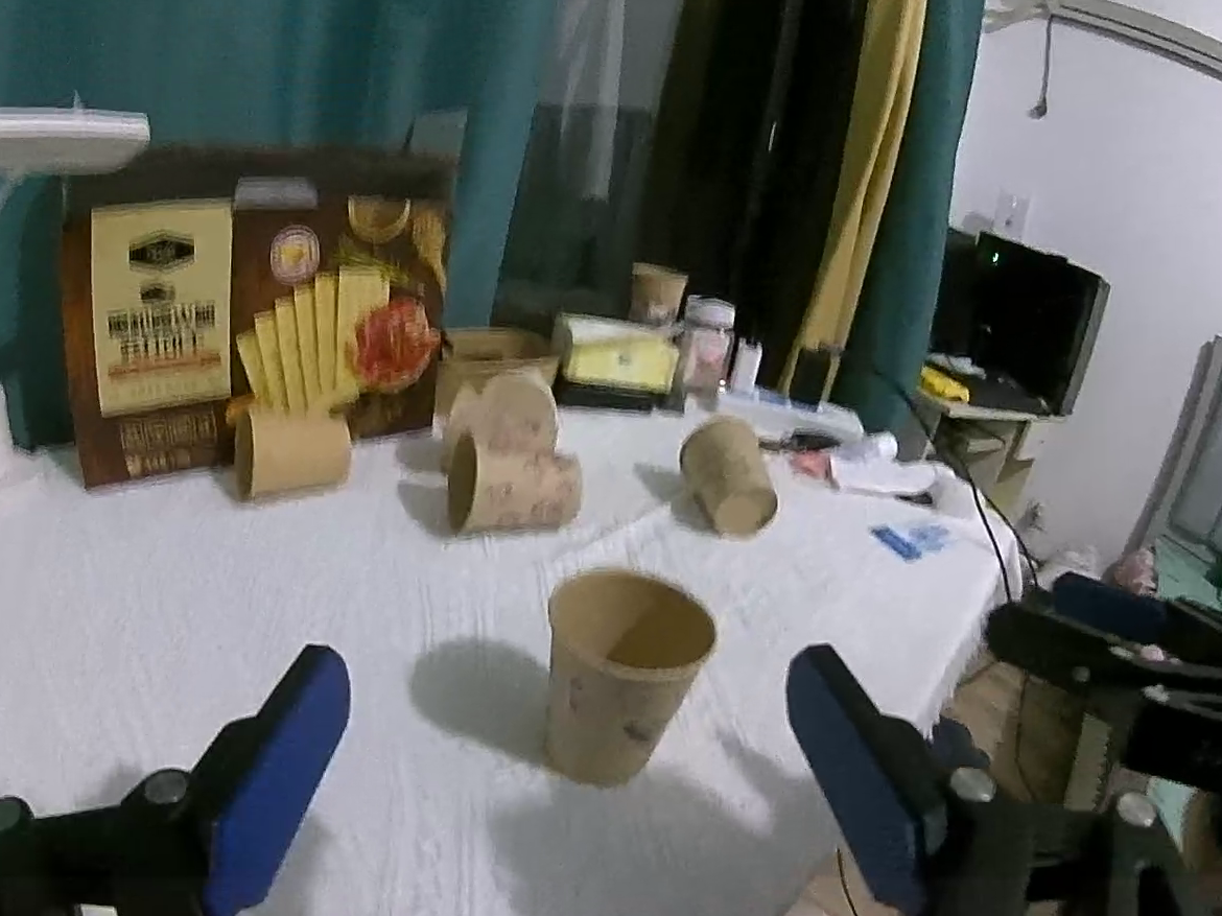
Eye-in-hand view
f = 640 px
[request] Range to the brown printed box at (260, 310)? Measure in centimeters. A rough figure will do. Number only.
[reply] 45
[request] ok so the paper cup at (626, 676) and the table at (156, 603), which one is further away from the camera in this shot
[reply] table
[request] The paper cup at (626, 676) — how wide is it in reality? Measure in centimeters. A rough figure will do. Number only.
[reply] 6
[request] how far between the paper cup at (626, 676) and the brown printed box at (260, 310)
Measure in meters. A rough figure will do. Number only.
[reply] 0.39
